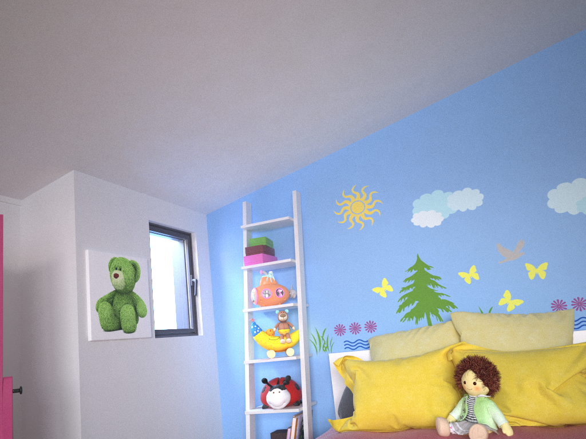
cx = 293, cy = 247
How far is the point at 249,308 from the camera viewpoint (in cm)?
308

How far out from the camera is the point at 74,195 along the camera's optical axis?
2.47m

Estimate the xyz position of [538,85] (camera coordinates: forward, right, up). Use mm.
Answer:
(2856, 1385, 914)

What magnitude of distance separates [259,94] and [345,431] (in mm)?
1640

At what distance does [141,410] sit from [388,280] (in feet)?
5.14

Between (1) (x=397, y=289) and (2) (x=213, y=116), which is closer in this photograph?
(2) (x=213, y=116)

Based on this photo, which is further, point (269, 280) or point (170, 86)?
point (269, 280)

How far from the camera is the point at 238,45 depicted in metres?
2.02

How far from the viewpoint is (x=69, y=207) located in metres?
2.47

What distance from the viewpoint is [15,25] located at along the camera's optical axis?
62.9 inches

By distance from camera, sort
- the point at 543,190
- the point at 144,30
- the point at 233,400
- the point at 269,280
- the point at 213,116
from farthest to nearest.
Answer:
the point at 233,400 → the point at 269,280 → the point at 543,190 → the point at 213,116 → the point at 144,30

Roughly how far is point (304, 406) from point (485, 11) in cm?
221

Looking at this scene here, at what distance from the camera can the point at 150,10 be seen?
171 centimetres

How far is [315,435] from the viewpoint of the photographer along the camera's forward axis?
3098 mm

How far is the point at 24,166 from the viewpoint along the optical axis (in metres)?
2.33

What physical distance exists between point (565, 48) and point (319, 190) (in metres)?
1.61

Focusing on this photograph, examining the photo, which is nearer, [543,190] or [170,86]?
[170,86]

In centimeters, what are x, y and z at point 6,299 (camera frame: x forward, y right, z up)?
(245, -139, -25)

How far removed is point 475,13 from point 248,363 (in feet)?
7.15

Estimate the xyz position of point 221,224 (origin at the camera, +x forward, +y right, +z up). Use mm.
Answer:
(3541, -502, 157)

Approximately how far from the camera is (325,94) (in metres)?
2.58

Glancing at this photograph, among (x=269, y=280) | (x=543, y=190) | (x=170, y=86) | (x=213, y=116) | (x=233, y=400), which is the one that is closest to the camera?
(x=170, y=86)

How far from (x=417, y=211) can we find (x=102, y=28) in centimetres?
198
